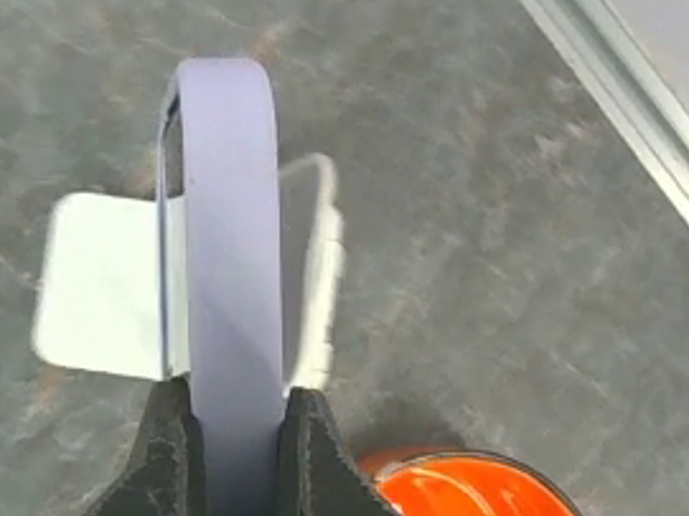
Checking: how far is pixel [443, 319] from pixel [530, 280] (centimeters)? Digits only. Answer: 3.7
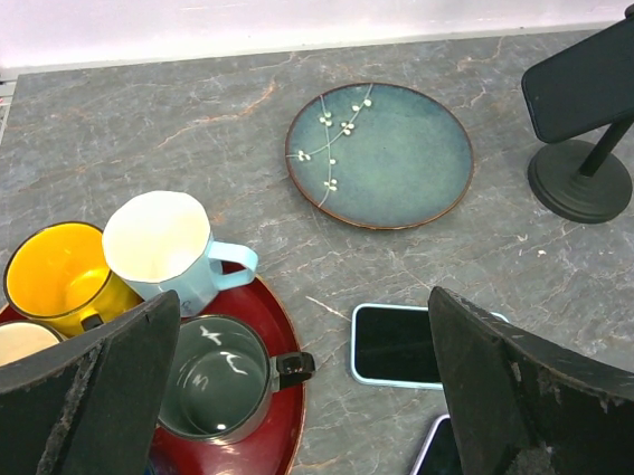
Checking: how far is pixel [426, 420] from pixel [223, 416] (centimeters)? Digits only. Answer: 17.7
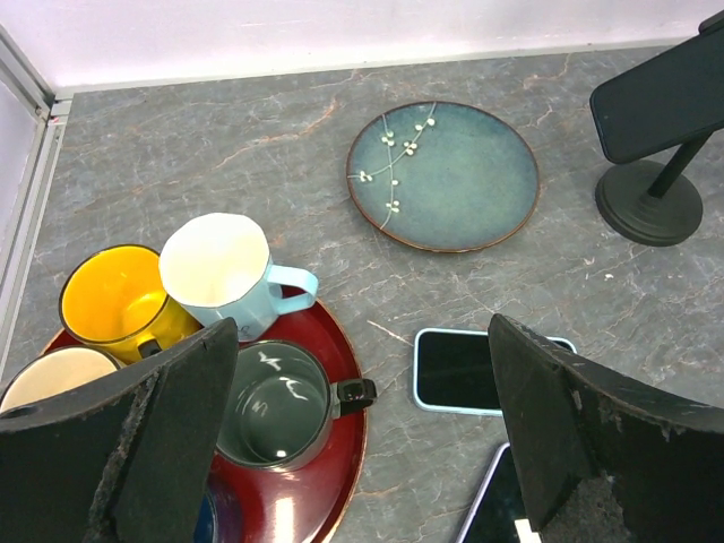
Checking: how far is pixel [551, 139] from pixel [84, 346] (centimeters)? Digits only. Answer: 53.7
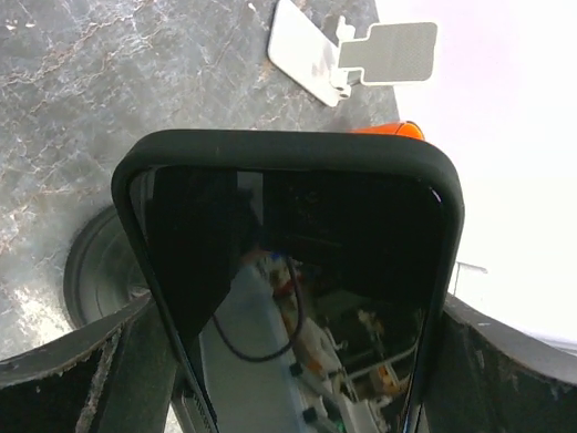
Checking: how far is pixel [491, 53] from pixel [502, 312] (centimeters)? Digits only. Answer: 42.8
